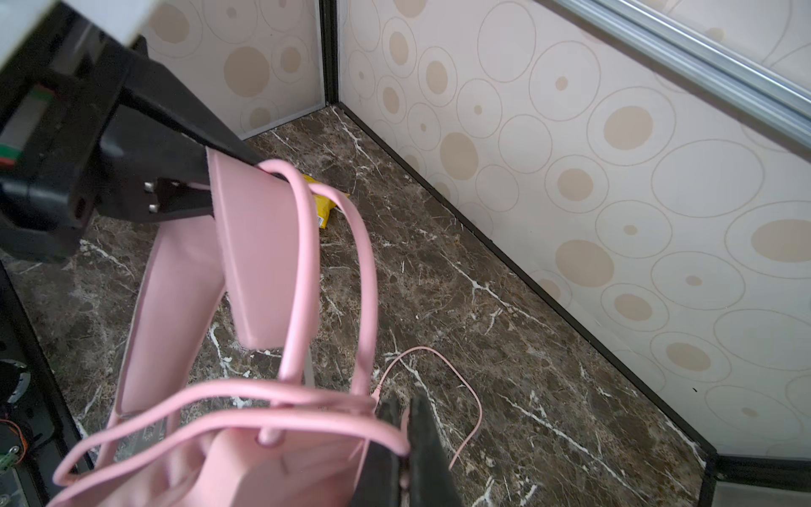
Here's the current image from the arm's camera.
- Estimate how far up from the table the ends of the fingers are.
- ~413 millimeters
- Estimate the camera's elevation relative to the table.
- ~518 millimeters
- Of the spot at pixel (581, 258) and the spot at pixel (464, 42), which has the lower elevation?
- The spot at pixel (581, 258)
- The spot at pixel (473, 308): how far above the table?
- ~0 millimeters
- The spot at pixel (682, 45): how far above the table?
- ~419 millimeters
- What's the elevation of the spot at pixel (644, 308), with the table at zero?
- ~107 millimeters
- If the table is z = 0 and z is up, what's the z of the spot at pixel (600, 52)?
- ~370 millimeters
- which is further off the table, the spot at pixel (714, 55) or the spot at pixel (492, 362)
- The spot at pixel (714, 55)
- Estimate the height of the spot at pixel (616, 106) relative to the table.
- ~331 millimeters
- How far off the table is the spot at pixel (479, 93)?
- ~233 millimeters
